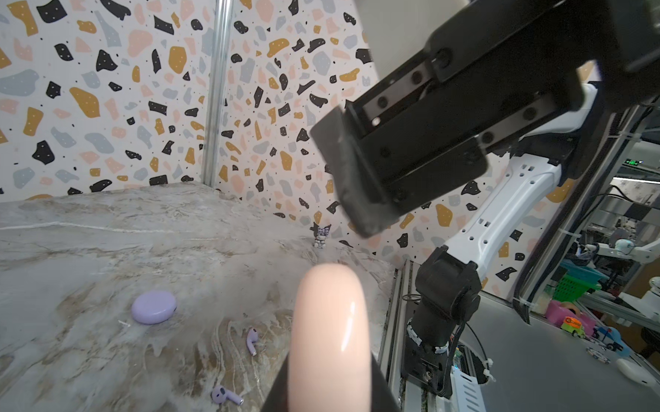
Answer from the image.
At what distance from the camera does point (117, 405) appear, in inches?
8.7 inches from the camera.
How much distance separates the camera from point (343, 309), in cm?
It's roughly 6.8 centimeters from the lens.
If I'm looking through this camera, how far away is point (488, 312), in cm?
58.6 centimeters or so.
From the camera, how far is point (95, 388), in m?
It's about 0.229 meters away.
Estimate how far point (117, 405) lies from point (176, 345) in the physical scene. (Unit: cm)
My estimate is 7.4 centimeters.
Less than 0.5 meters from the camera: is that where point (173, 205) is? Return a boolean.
False
